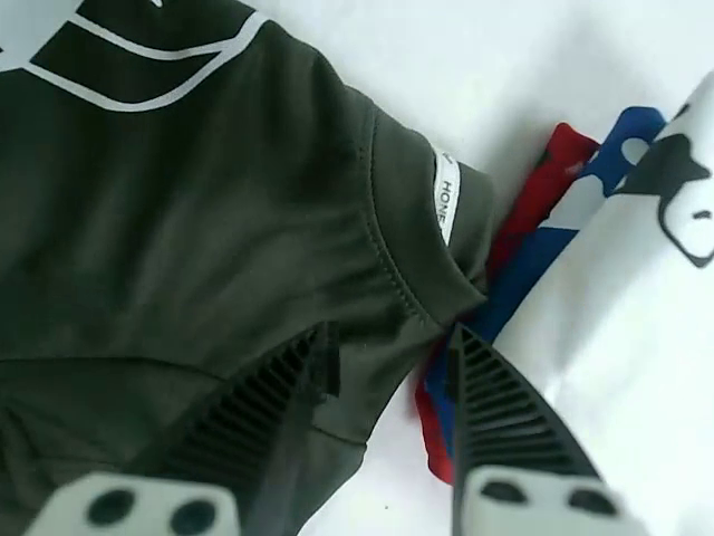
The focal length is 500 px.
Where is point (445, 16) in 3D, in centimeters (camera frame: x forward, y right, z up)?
(18.5, 2.9, 9.2)

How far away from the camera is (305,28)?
6.92 inches

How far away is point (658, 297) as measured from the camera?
14.6 cm

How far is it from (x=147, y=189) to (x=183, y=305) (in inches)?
1.55

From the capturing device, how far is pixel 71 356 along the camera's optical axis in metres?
0.165

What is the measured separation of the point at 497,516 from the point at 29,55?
7.05 inches

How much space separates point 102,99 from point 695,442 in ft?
0.715

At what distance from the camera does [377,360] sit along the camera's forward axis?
0.177 meters

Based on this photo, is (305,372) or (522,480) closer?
(522,480)

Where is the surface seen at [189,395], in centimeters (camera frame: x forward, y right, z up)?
(17.1, -6.0, -4.3)

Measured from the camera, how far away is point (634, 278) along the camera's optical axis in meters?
0.145

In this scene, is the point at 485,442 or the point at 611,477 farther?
the point at 611,477

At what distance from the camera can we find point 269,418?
0.317 ft

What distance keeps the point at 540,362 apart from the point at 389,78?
112mm

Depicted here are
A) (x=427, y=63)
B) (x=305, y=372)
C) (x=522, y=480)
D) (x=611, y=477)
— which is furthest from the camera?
(x=427, y=63)

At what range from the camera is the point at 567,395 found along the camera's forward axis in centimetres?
14.4

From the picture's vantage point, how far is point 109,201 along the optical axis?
16.1cm

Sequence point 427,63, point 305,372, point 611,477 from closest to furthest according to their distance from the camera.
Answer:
point 305,372, point 611,477, point 427,63

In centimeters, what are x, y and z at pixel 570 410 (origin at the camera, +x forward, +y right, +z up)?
(14.5, 5.8, -4.1)

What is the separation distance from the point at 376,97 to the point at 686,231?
110 mm

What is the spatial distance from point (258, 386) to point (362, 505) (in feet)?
0.425

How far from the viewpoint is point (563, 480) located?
7.7 centimetres

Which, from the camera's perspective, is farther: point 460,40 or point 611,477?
point 460,40
